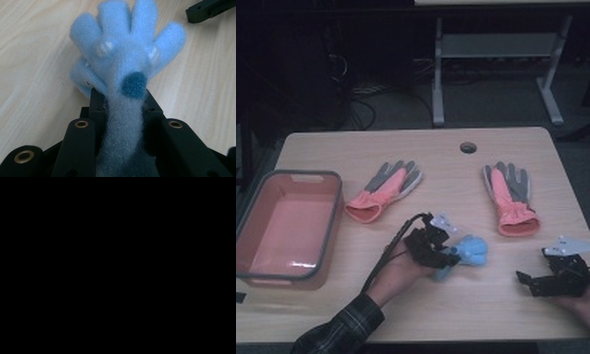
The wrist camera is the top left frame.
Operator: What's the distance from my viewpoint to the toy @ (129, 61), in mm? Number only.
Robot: 85
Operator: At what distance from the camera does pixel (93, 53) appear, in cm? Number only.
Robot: 9.3
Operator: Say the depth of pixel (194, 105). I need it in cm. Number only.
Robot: 15.3
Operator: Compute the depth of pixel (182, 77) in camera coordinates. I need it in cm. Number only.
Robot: 16.2
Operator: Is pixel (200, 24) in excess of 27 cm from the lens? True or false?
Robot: False.
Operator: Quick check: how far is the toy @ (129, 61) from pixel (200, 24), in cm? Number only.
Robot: 15.4
